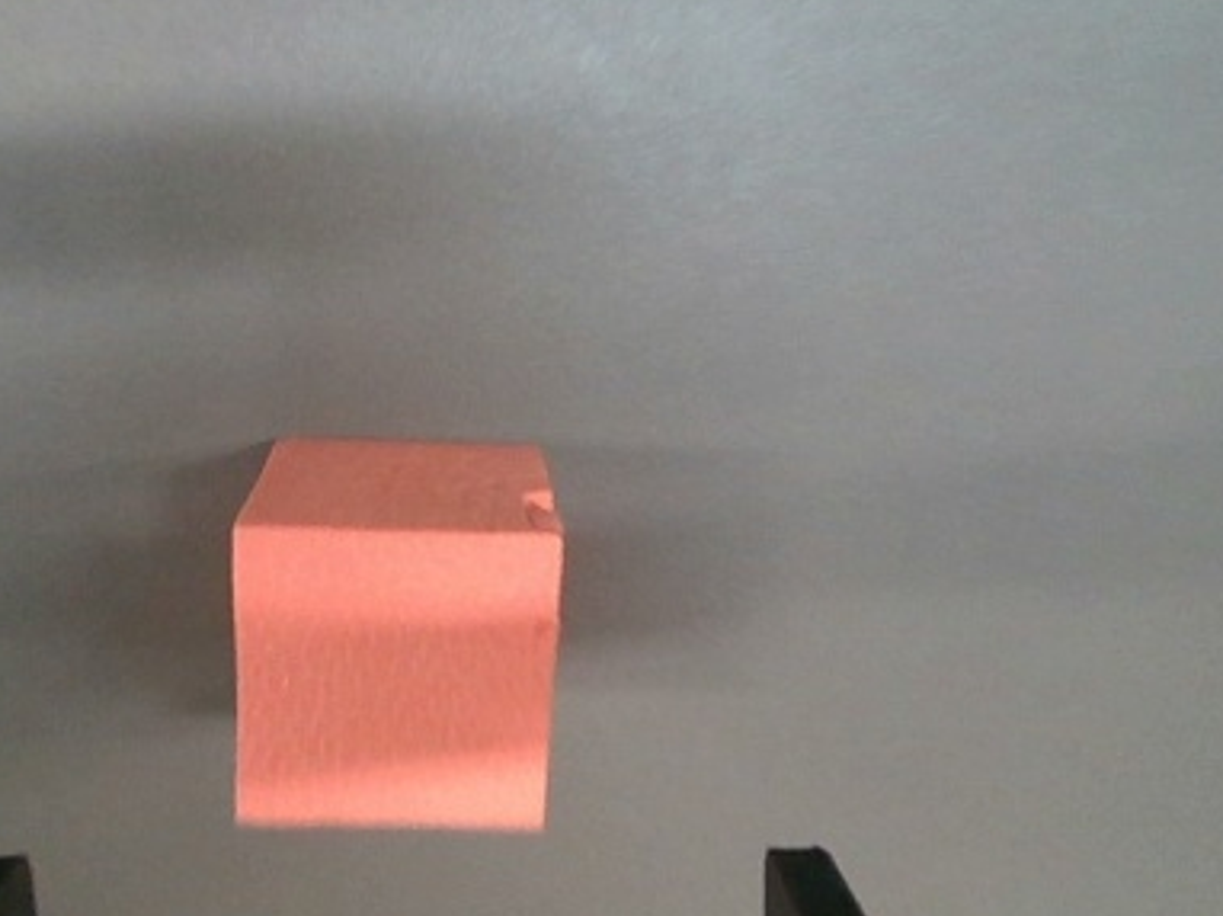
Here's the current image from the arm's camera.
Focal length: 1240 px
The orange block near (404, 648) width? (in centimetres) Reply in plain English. A gripper closing on the orange block near (404, 648) needs an opening of about 5.9 centimetres.
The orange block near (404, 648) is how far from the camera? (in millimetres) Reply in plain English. The orange block near (404, 648) has a depth from the camera of 228 millimetres.
